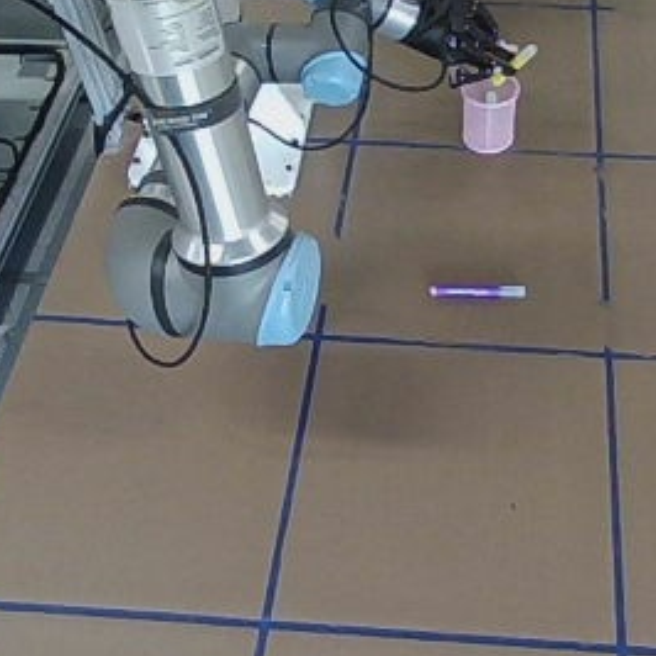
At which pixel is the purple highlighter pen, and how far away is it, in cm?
(442, 289), 129.3 cm
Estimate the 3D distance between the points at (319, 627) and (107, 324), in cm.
53.6
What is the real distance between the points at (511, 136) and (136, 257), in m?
0.751
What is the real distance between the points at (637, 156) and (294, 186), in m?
0.549
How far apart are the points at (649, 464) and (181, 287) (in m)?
0.609
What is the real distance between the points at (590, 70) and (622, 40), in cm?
11.3
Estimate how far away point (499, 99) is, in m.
1.401
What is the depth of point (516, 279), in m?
1.316
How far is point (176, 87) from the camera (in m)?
0.747
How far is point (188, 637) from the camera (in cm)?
101.5
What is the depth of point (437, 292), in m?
1.296
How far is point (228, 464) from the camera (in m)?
1.144
